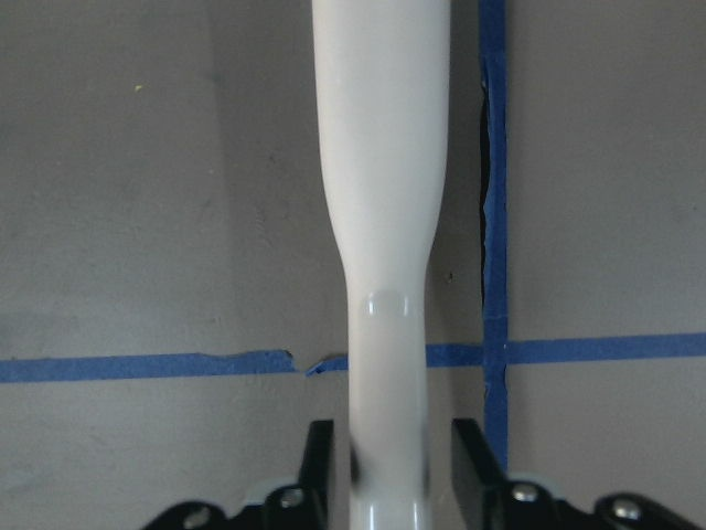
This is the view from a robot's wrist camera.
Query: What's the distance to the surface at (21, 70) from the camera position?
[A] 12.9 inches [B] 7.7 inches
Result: [B] 7.7 inches
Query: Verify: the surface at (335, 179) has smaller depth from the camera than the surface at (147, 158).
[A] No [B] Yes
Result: [B] Yes
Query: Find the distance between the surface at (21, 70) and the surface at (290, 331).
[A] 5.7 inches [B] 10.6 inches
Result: [A] 5.7 inches
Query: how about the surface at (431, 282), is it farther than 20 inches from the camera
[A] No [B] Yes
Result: [A] No
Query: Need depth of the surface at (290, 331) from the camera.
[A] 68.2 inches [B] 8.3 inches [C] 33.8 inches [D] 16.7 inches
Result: [B] 8.3 inches
